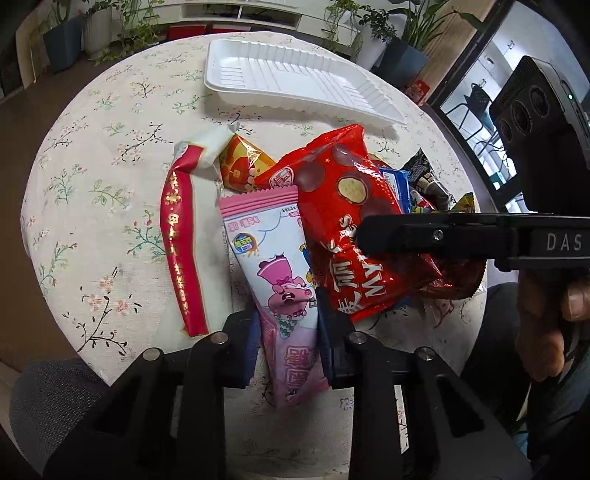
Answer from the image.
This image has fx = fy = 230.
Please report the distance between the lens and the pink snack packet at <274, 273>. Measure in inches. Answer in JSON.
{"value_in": 3.6}
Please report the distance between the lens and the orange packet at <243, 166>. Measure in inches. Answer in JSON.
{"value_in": 5.7}
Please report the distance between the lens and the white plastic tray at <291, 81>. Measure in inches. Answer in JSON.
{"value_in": 10.6}
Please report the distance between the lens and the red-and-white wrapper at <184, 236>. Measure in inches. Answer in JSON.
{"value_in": 4.2}
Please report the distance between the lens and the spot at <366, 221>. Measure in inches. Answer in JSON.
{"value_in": 3.8}
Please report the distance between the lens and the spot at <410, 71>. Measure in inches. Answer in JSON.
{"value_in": 62.1}
